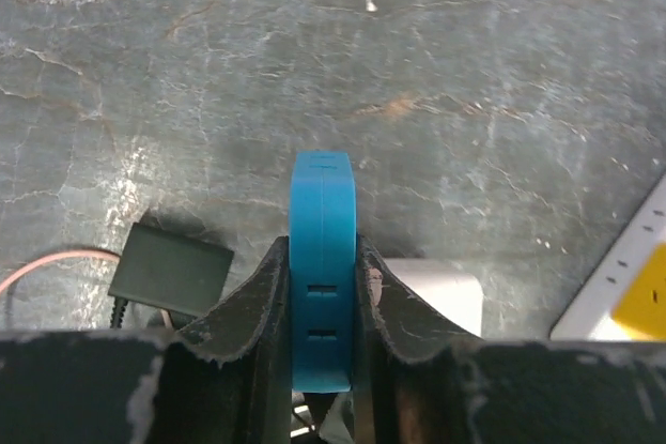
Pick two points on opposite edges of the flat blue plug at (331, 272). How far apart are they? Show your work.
Physical size ≈ 1.6 cm
Opposite edges: (290, 272), (355, 272)
Size in pixels = 355 − 290 = 65 px
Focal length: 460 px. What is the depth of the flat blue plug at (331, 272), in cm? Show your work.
Depth = focal length × physical size / size in pixels = 460 × 1.6 / 65 = 11.3 cm
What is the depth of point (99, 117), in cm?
22.0
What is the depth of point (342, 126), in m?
0.252
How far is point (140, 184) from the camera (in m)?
0.227
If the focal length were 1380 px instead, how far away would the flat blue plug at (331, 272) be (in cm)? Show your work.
Depth = focal length × physical size / size in pixels = 1380 × 1.6 / 65 = 34.0 cm
